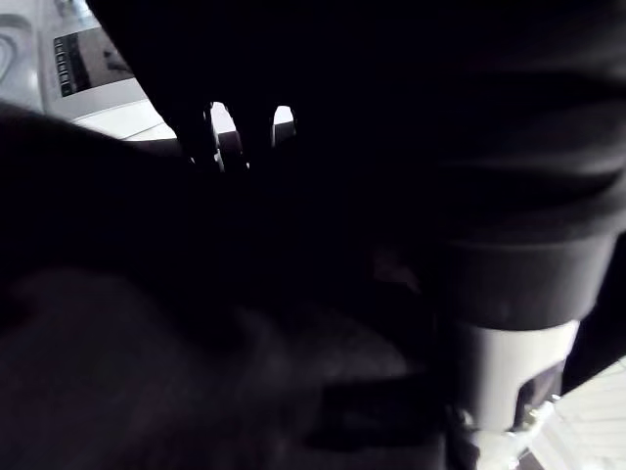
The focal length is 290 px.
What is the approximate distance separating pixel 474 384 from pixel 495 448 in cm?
2.7

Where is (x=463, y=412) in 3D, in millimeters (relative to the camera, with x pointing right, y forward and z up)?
(43, 90, -51)

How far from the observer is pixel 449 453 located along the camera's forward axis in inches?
3.75

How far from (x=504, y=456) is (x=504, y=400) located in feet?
0.060

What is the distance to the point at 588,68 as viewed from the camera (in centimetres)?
5.5

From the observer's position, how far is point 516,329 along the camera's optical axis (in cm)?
6.5

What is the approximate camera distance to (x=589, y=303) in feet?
0.231

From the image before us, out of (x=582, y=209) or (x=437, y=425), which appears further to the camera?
(x=437, y=425)

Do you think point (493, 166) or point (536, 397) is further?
point (536, 397)

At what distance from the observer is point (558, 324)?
0.064m

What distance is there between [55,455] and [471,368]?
17.0 cm

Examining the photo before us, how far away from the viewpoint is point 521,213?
57 mm

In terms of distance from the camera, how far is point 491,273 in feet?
0.202

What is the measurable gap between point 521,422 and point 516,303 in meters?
0.045

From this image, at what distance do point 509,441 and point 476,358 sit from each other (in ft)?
0.110

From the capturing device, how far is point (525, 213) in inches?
2.23

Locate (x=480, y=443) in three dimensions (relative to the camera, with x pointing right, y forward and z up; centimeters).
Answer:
(4.9, 9.1, -6.1)

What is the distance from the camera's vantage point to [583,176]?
0.052m

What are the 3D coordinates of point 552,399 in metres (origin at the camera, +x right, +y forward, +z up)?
(0.068, 0.086, -0.045)
